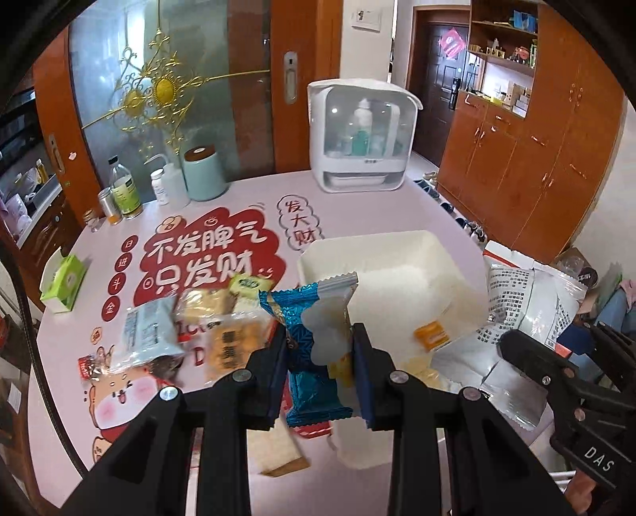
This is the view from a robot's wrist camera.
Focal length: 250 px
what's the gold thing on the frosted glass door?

ornamental metalwork decoration

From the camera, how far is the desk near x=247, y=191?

~62.9 cm

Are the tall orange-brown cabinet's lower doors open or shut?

shut

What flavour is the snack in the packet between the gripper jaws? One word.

Unknown

